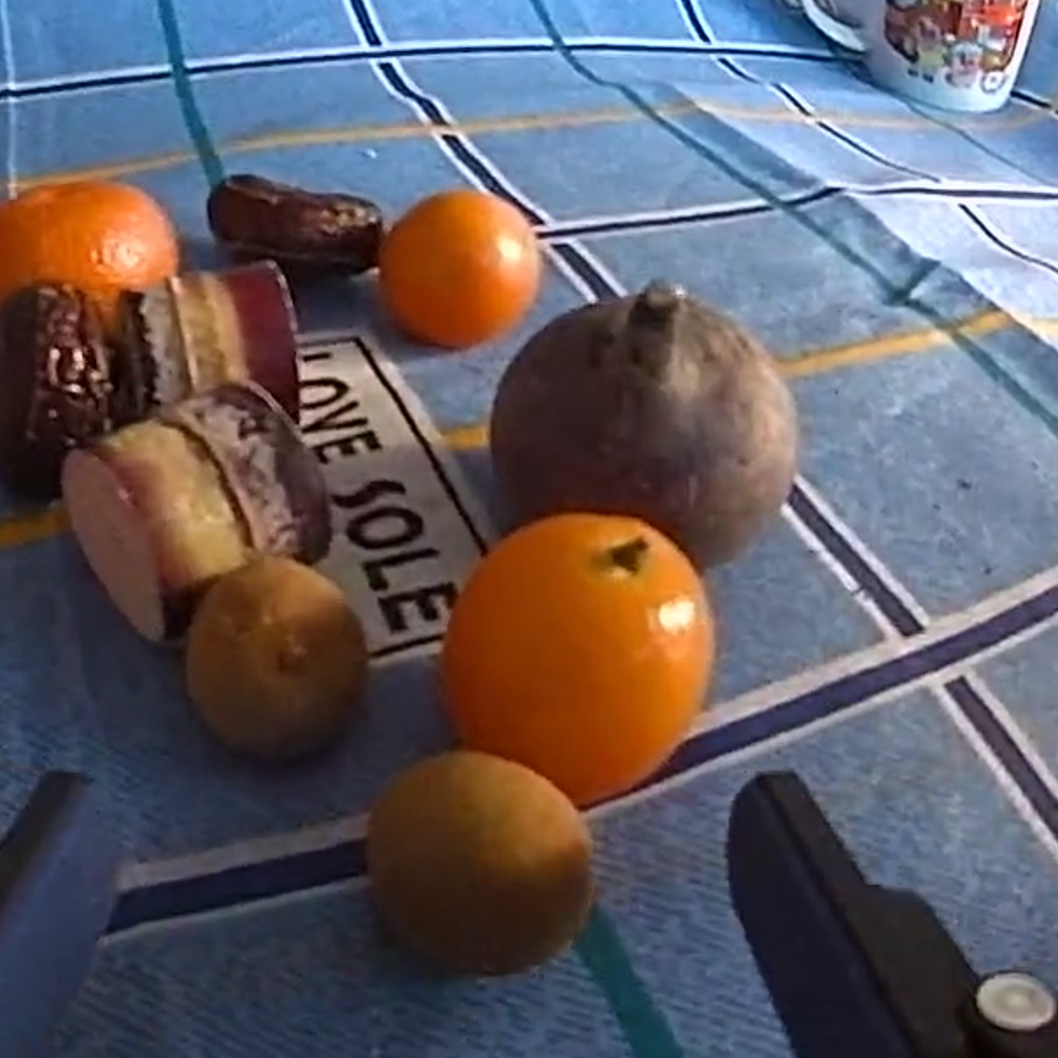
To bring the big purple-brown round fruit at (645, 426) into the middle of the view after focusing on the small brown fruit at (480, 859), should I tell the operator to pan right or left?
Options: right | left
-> right
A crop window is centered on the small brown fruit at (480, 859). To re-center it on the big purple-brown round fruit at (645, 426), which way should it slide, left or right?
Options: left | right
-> right
